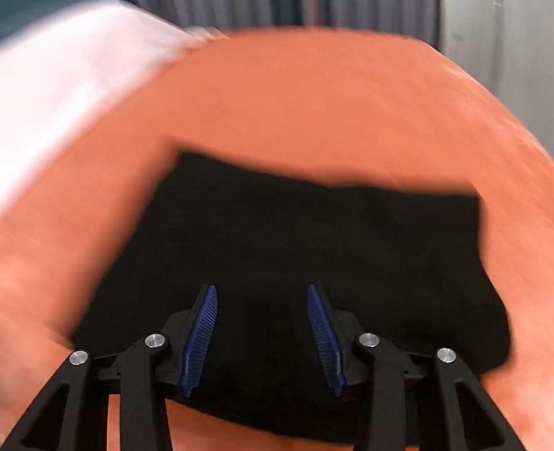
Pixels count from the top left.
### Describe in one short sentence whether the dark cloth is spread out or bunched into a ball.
The dark cloth is spread out fairly flat.

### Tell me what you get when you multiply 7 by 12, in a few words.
It is 84.

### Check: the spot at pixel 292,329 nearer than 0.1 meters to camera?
no

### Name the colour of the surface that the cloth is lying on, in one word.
Orange

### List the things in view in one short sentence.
There is a black piece of cloth on an orange surface, a white area at the upper left, and a gripper with two blue-padded fingers.

